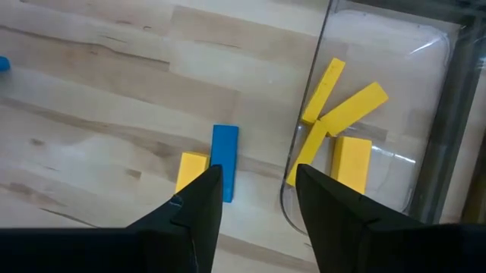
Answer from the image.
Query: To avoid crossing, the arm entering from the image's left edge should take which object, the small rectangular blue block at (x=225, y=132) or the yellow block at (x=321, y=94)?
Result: The small rectangular blue block
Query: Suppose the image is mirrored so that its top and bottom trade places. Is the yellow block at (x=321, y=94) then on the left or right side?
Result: Right
